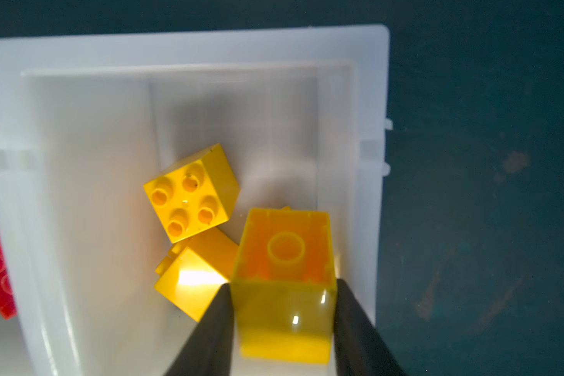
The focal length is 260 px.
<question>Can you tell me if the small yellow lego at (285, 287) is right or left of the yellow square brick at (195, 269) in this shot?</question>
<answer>right</answer>
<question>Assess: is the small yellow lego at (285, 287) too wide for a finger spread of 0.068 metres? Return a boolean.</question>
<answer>false</answer>
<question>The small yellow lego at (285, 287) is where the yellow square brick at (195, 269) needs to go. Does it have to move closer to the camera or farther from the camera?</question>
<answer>closer</answer>
